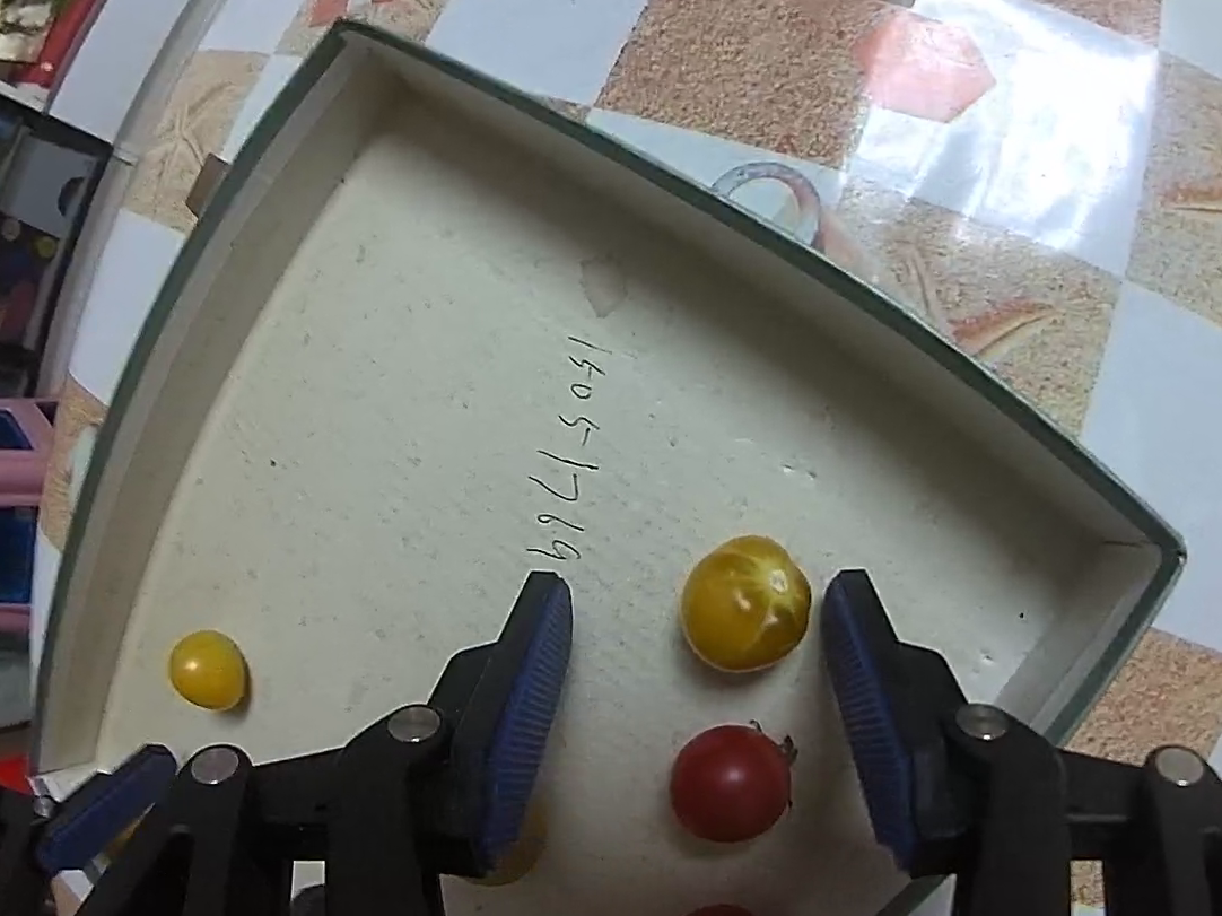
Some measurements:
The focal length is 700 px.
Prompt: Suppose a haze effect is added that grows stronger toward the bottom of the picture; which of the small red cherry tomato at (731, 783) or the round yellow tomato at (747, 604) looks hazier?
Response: the small red cherry tomato

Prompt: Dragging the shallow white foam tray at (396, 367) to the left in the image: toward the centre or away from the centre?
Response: away from the centre

